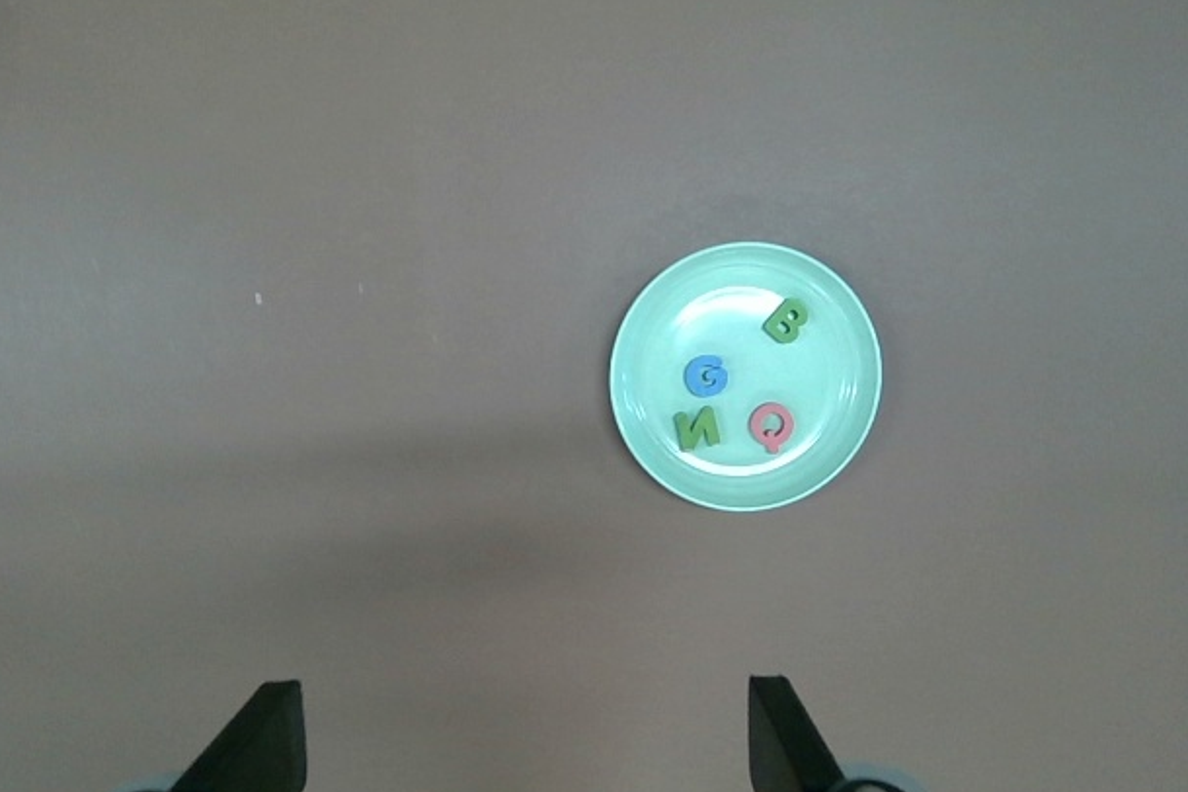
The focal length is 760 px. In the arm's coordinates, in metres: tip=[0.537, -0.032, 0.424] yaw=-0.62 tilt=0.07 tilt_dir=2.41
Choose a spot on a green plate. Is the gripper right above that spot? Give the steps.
Green plate: at (748, 369)
Going straight down, the gripper lands at: (597, 433)
Offset right in the picture ≈ 0.115 m
Offset up in the picture ≈ 0.049 m
Picture right, in the arm's axes = (cos(yaw), sin(yaw)) = (cos(-0.62), sin(-0.62)) = (0.814, -0.581)
Picture up, in the arm's axes = (-sin(yaw), cos(yaw)) = (0.581, 0.814)
Move = offset right × picture right + offset up × picture up = 0.115 × (0.814, -0.581) + 0.049 × (0.581, 0.814) = (0.122, -0.027) m
Goal = tip + move = (0.537, -0.032) + (0.122, -0.027) = (0.659, -0.059) m
Length of the move = √(0.122² + (-0.027)²) = 0.125 m
Lined up (within 0.02 m)? 0.125 ≥ 0.02, so no
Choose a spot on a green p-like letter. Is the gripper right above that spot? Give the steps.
Green p-like letter: at (695, 432)
Going straight down, the gripper lands at: (597, 433)
Offset right in the picture ≈ 0.075 m
Offset up in the picture ≈ 0.002 m
Picture right, in the arm's axes = (cos(yaw), sin(yaw)) = (cos(-0.62), sin(-0.62)) = (0.814, -0.581)
Picture up, in the arm's axes = (-sin(yaw), cos(yaw)) = (0.581, 0.814)
Move = offset right × picture right + offset up × picture up = 0.075 × (0.814, -0.581) + 0.002 × (0.581, 0.814) = (0.062, -0.042) m
Goal = tip + move = (0.537, -0.032) + (0.062, -0.042) = (0.599, -0.074) m
Length of the move = √(0.062² + (-0.042)²) = 0.075 m
Lined up (within 0.02 m)? 0.075 ≥ 0.02, so no
